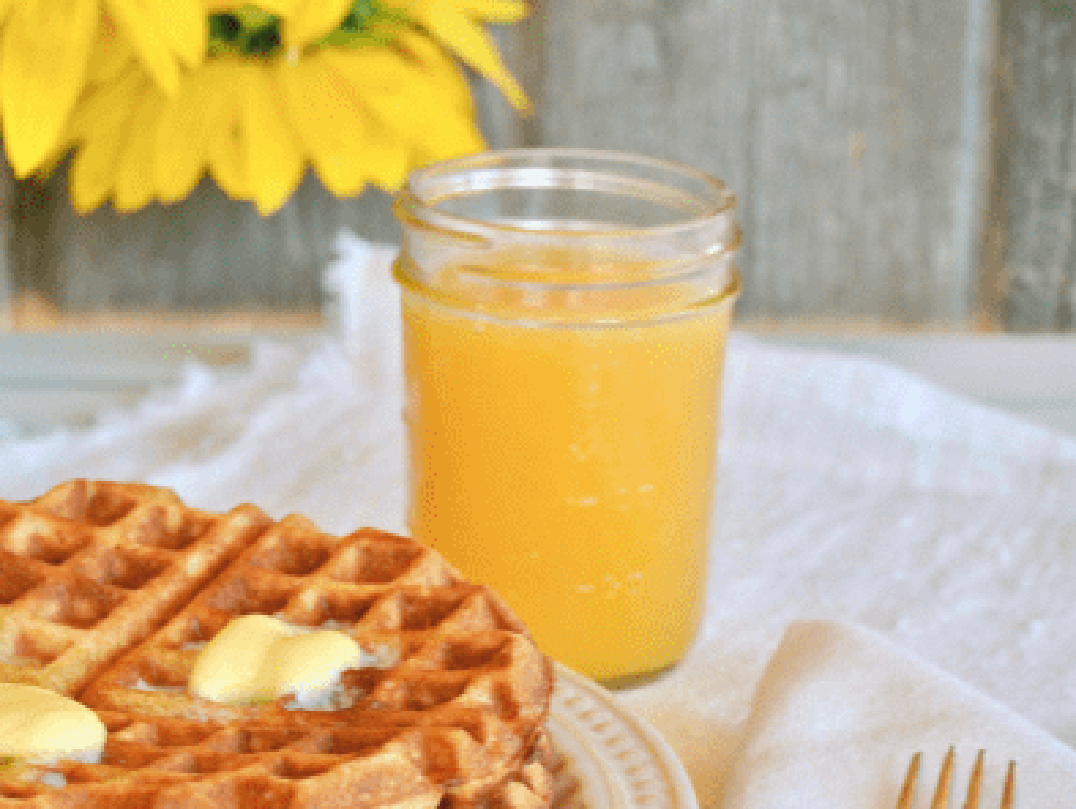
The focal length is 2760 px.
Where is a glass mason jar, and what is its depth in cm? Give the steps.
Pixel: (569, 392)
Edge pixels: (547, 151), (607, 681)
Size in pixels = sqrt((607 - 547)^2 + (681 - 151)^2) = 533 px
True size ≈ 11.2 cm
Depth = focal length * true size / size in pixels = 2760 * 11.2 / 533 = 58.0 cm
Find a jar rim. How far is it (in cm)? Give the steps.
Pixel: (563, 179)
Edge pixels: (402, 189), (735, 198)
Size in pixels = sqrt((735 - 402)^2 + (198 - 189)^2) = 333 px
True size ≈ 7.3 cm
Depth = focal length * true size / size in pixels = 2760 * 7.3 / 333 = 60.5 cm
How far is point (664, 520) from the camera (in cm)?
58.6
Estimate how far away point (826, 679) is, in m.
0.554
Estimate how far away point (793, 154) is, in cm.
81.1
